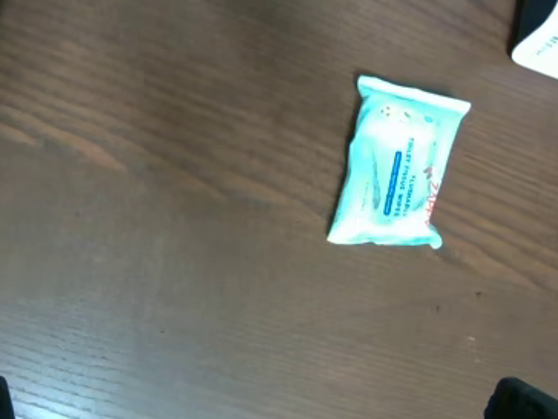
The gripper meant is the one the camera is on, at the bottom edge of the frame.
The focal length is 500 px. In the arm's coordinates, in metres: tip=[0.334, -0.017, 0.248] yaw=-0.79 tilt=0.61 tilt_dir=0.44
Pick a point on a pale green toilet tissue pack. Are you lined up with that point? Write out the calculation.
Pale green toilet tissue pack: pixel (411, 118)
Going straight down, the gripper lands at: (157, 318)
Error right in the picture ~ 0.177 m
Error up in the picture ~ 0.146 m
Picture right, in the arm's axes = (cos(yaw), sin(yaw)) = (cos(-0.79), sin(-0.79)) = (0.704, -0.710)
Picture up, in the arm's axes = (-sin(yaw), cos(yaw)) = (0.710, 0.704)
Move = error right * picture right + error up * picture up = 0.177 * (0.704, -0.710) + 0.146 * (0.710, 0.704) = (0.228, -0.023) m
Target = tip + move = (0.334, -0.017) + (0.228, -0.023) = (0.562, -0.040) m
Length of the move = sqrt(0.228**2 + (-0.023)**2) = 0.229 m
Lined up (within 0.02 m)? 0.229 >= 0.02, so no
